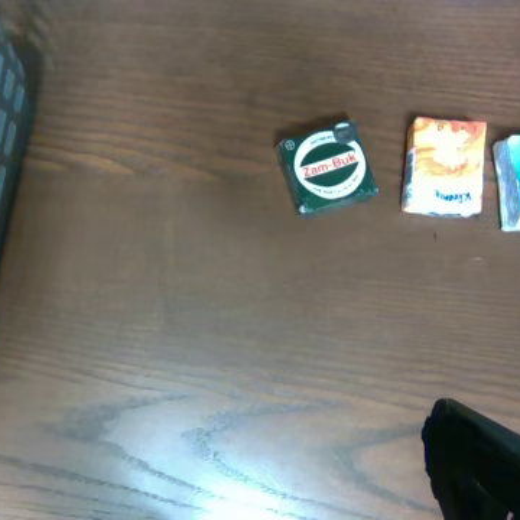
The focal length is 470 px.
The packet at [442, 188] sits 34.1 cm from the gripper's fingertips.
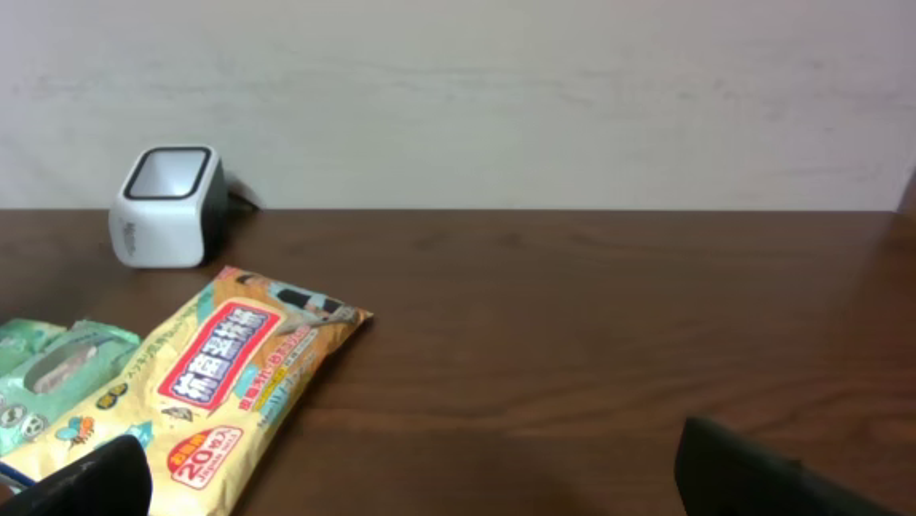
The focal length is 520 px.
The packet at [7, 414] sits 30.4 cm from the gripper's fingertips.
